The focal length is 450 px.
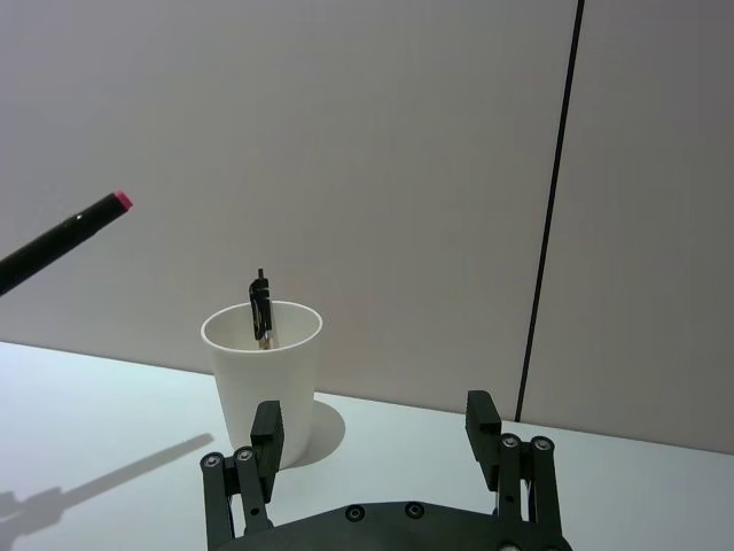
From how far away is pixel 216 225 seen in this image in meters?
0.420

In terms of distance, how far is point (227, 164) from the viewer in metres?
0.395

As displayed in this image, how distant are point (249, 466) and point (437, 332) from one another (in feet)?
0.911

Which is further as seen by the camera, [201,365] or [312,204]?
[201,365]

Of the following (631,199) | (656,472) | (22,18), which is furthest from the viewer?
(22,18)

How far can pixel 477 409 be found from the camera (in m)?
0.155

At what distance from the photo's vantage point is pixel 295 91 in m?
0.357

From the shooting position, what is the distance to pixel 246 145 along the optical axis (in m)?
0.384

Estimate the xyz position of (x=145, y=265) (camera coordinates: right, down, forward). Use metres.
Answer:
(-0.223, -0.010, 0.459)

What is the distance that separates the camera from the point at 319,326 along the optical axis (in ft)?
1.109

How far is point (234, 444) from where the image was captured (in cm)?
34.7

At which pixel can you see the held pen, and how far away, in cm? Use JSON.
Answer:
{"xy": [63, 235], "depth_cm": 26.3}

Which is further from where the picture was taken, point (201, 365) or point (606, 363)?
point (201, 365)

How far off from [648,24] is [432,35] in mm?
136

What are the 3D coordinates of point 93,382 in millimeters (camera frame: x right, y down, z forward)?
(-280, 111, 464)

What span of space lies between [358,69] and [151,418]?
13.79 inches

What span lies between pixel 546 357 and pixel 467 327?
0.070 m

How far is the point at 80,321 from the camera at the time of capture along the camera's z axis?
509 millimetres
